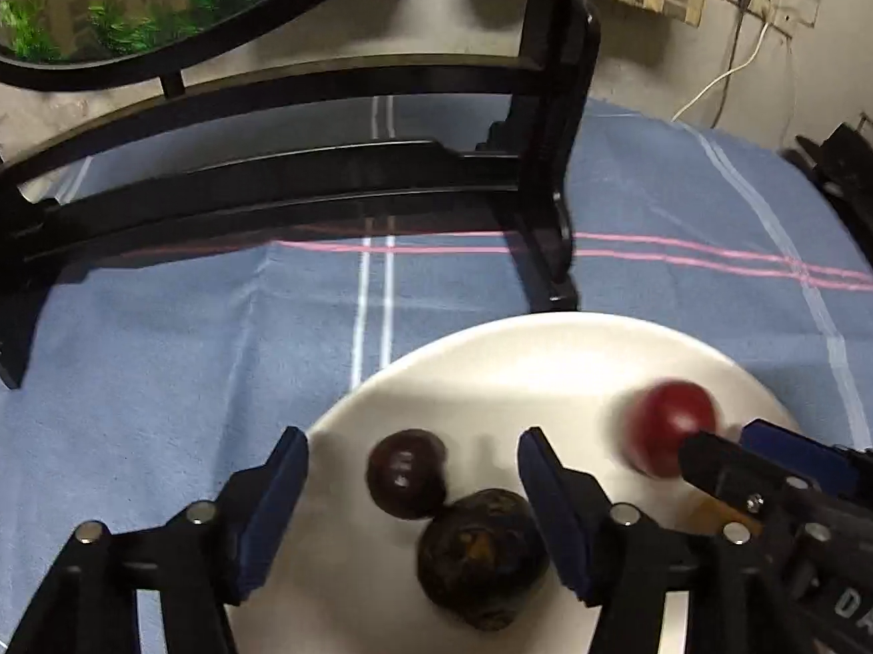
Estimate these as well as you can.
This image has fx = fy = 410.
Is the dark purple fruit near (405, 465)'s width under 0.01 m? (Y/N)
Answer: N
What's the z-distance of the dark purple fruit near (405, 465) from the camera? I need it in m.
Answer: 0.127
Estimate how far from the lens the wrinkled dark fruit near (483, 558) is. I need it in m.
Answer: 0.108
